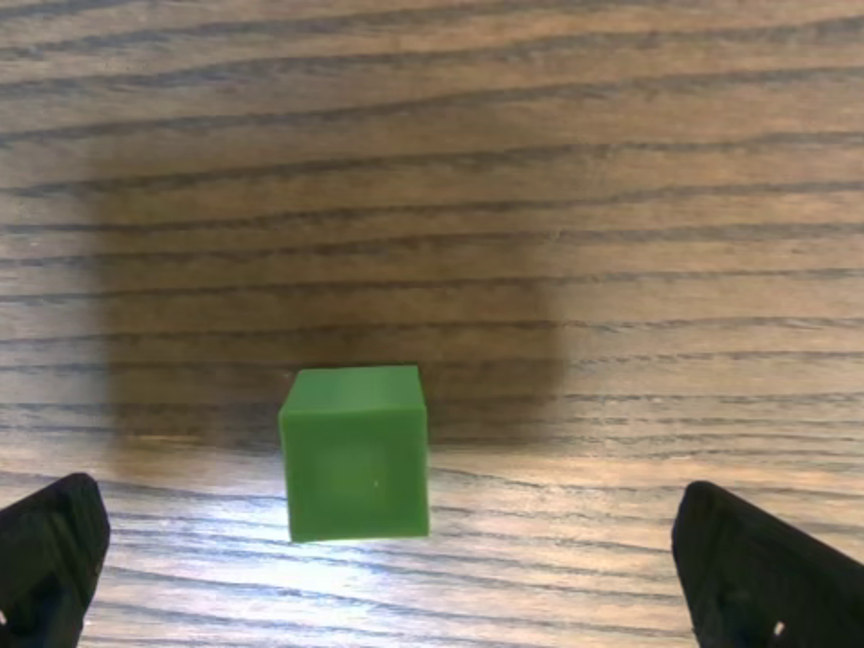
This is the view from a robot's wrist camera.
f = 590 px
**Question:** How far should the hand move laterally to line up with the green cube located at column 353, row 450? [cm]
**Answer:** left 0.6

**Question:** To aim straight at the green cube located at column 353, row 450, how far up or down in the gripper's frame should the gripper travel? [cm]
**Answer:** up 0.5

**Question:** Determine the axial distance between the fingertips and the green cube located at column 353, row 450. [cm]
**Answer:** 0.9

